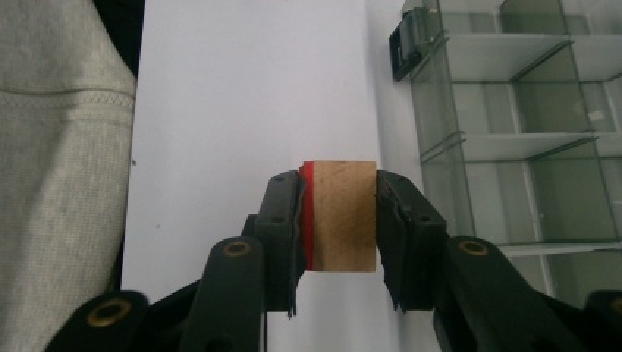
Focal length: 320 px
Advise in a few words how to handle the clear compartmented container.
Move gently, avoid knocking the walls
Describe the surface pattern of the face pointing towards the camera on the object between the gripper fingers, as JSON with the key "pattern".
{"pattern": "wood grain"}
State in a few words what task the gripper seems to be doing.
Picking up or moving a block
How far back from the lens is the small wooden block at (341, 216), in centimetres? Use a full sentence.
The range from the camera to the small wooden block at (341, 216) is 8.6 centimeters.
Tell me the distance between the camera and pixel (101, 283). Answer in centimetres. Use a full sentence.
Judging by eye, pixel (101, 283) is 15.5 centimeters from the camera.
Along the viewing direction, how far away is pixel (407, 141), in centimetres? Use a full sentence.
The distance from the camera to pixel (407, 141) is 17.6 centimeters.
